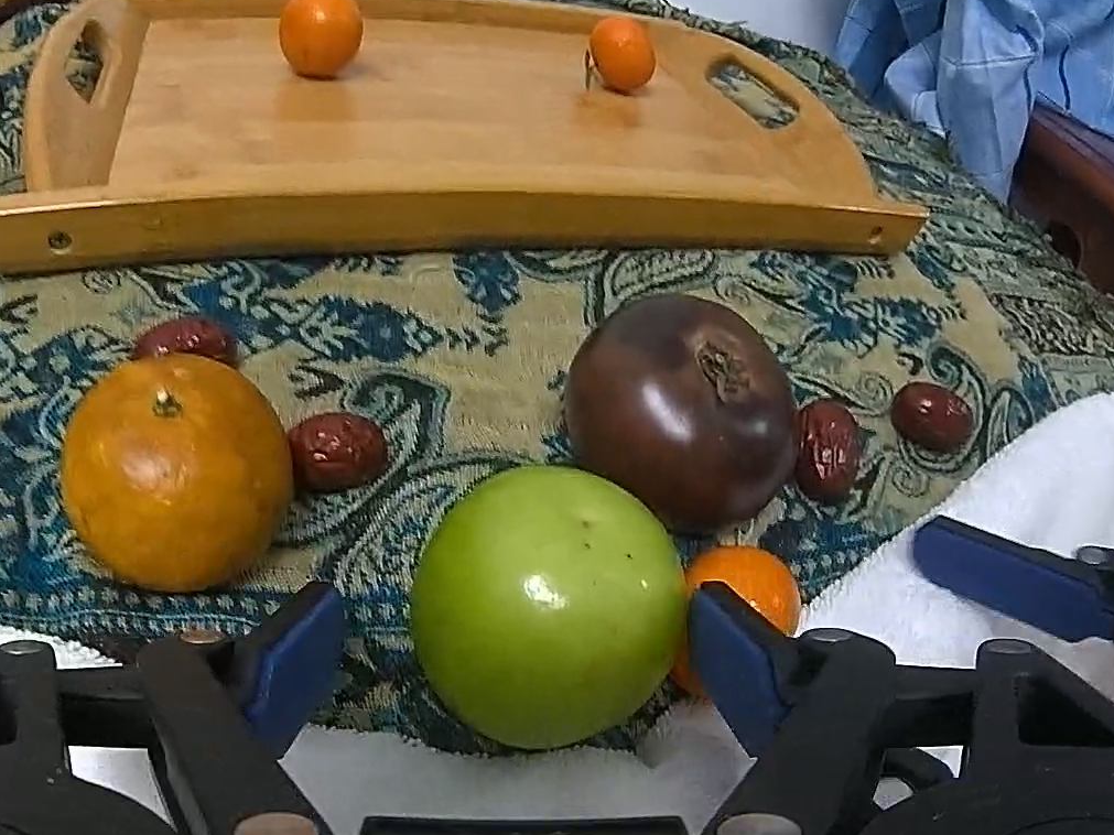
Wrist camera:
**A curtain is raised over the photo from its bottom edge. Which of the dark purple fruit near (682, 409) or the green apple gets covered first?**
the green apple

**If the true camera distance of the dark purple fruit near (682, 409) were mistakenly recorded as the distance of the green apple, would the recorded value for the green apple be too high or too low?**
too high

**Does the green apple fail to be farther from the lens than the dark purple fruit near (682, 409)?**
yes

